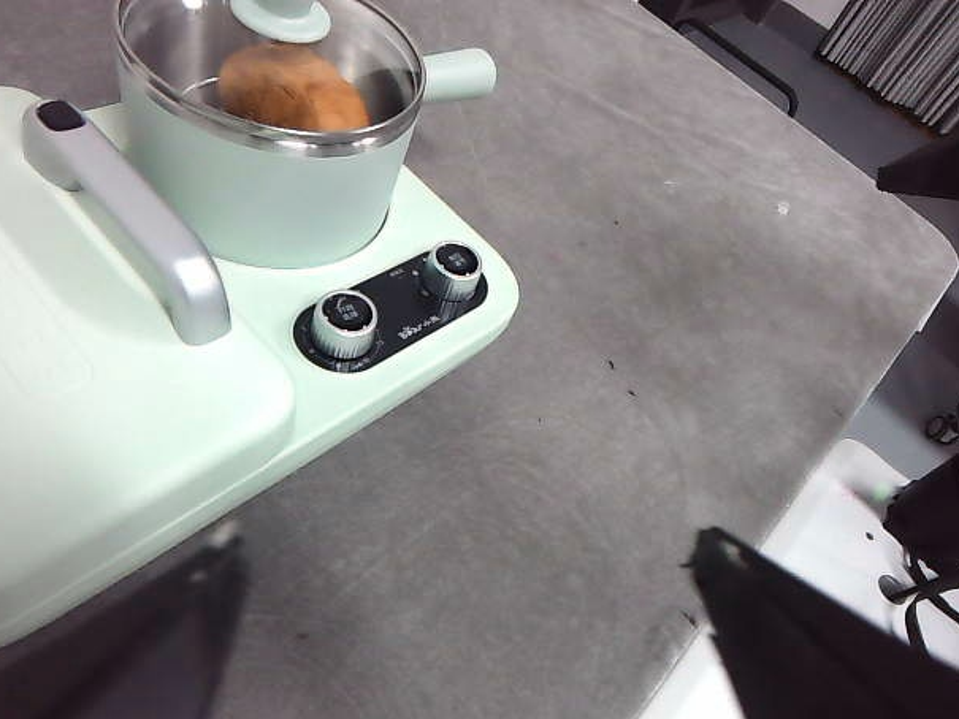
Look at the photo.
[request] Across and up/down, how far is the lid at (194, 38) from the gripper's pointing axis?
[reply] Left by 0.149 metres, then up by 0.107 metres
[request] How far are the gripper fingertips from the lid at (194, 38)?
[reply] 0.368 metres
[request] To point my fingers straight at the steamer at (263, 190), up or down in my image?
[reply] Up
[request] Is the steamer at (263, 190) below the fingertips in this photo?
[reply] No
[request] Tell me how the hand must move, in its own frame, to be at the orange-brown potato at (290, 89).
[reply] Left by 0.094 metres, then up by 0.081 metres, then forward by 0.294 metres
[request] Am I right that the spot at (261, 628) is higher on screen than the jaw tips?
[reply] No
